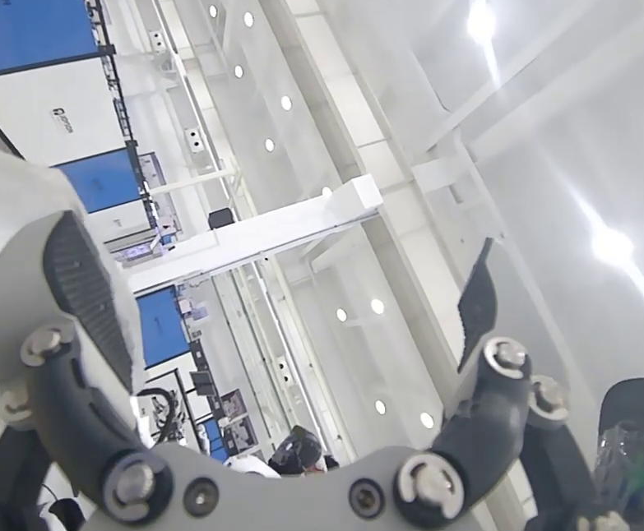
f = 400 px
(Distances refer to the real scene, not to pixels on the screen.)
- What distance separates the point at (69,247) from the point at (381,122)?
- Around 6244 millimetres.
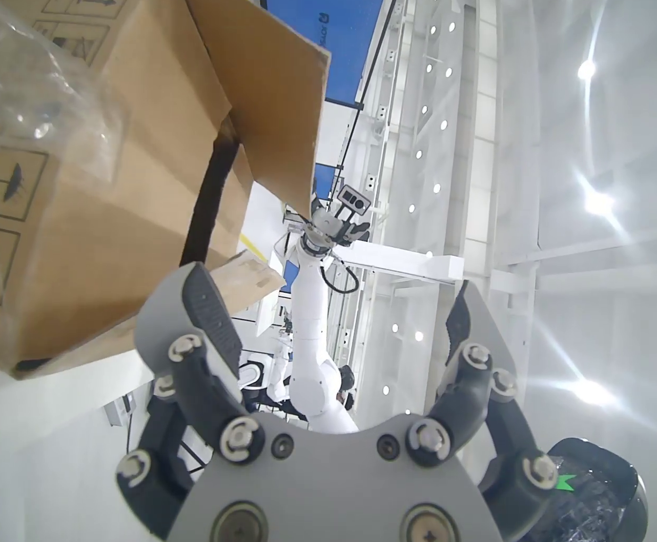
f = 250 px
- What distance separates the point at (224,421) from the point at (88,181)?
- Around 139 millimetres.
